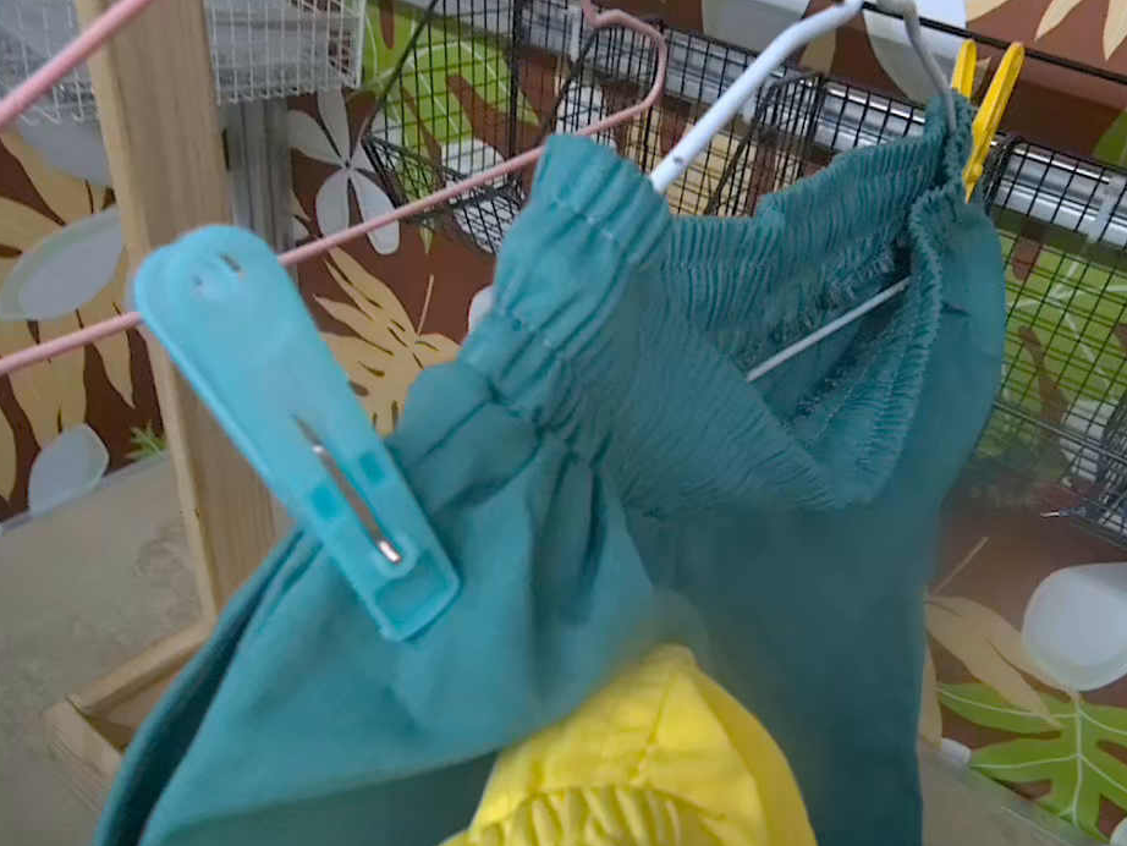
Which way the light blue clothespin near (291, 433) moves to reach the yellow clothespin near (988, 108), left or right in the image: right.
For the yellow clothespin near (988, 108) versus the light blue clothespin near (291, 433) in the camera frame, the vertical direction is up.
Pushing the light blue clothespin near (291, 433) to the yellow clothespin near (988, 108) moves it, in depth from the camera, farther
